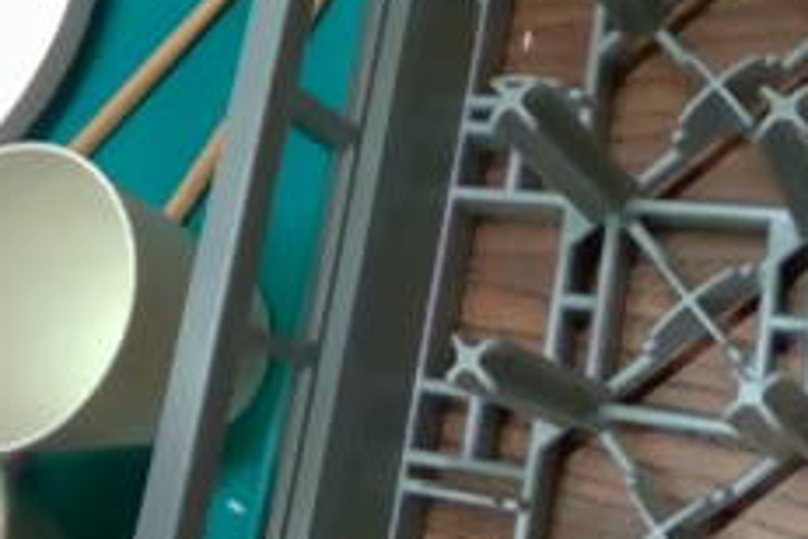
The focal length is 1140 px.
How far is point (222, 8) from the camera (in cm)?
37.6
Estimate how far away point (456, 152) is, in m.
0.309
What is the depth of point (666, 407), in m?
0.275
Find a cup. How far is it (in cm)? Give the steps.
Pixel: (43, 264)
Edge pixels: (5, 454), (61, 148)
Size in pixels = sqrt((61 - 5)**2 + (454 - 148)**2) = 311 px
True size ~ 7.3 cm
Distance from the camera = focal length * true size / size in pixels = 1140 * 7.3 / 311 = 26.8 cm
